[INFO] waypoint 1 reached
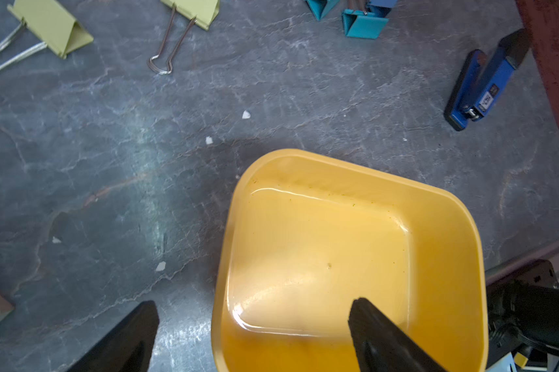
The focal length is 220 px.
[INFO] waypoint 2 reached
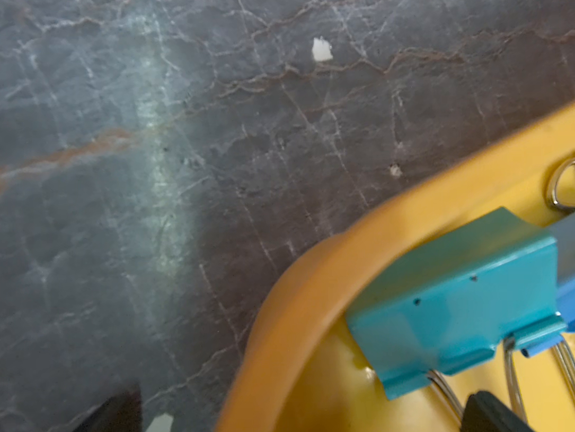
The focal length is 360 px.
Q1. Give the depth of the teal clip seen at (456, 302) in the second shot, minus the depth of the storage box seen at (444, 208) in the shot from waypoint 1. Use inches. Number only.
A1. -5.0

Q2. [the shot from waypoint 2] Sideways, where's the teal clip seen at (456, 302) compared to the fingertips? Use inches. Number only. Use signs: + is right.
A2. 1.6

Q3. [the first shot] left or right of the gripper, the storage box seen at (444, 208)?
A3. right

